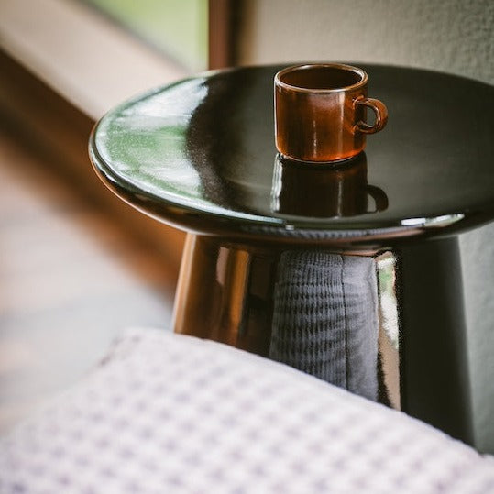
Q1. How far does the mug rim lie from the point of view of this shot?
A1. Approx. 112.7 centimetres

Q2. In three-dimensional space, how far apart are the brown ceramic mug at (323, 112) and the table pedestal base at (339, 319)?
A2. Approx. 19.7 centimetres

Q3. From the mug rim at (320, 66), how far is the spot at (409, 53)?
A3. Approx. 39.0 centimetres

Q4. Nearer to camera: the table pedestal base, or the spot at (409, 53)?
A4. The table pedestal base

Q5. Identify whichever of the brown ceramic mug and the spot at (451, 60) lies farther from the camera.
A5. The spot at (451, 60)

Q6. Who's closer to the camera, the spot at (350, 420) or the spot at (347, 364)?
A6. The spot at (350, 420)

